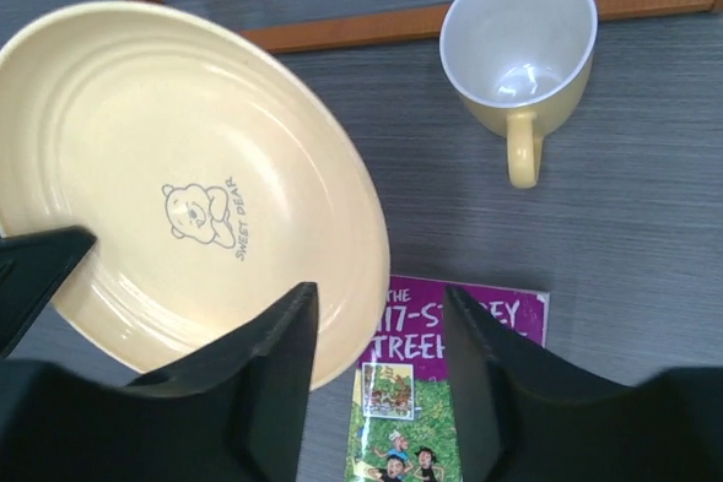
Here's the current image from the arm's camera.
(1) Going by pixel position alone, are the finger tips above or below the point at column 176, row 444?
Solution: Above
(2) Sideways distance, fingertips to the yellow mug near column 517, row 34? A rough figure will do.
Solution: 84 mm right
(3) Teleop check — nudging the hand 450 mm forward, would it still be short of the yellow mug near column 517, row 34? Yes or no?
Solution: No
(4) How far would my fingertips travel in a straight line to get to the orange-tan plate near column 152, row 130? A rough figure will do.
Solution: 143 mm
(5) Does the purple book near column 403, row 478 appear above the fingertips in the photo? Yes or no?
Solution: No
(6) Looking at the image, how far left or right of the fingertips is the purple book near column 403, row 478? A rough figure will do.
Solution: 14 mm right
